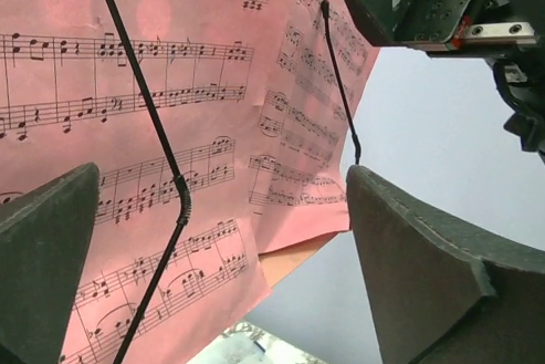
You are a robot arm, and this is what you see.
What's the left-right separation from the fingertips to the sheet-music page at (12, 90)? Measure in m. Left: 0.066 m
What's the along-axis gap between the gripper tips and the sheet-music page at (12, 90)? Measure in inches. ~0.5 in
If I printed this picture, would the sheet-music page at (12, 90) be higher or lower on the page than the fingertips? Higher
